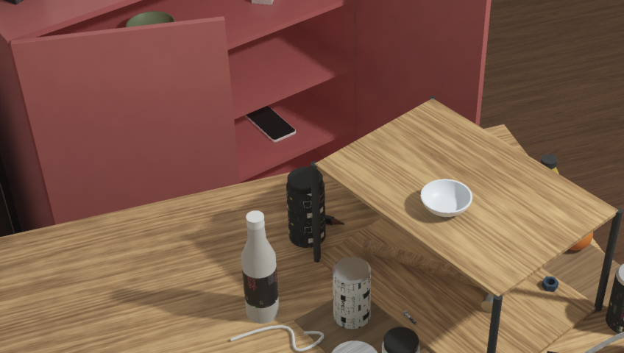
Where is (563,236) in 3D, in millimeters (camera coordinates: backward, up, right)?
(-1682, -96, 404)

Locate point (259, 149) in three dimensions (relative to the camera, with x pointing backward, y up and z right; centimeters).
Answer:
(-279.4, 7.2, -14.0)

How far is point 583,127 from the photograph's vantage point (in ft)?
11.540

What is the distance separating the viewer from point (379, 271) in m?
1.955

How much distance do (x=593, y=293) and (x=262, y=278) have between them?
0.608 metres

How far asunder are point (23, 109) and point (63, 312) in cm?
52.4

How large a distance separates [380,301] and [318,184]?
0.242 meters

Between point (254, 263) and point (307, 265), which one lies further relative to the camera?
point (307, 265)

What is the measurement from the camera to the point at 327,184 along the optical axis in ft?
7.098

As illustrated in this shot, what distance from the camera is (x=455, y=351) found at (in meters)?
1.800

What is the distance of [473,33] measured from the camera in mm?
2303

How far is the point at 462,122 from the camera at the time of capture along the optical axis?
75.71 inches

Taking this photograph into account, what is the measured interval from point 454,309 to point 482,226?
0.762 feet

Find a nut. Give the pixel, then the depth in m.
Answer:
(550, 281), 1.915 m

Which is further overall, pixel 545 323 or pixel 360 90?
pixel 360 90

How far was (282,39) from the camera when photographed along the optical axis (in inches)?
111.60

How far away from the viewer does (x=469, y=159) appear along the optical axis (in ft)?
6.032

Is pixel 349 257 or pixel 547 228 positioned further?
pixel 349 257
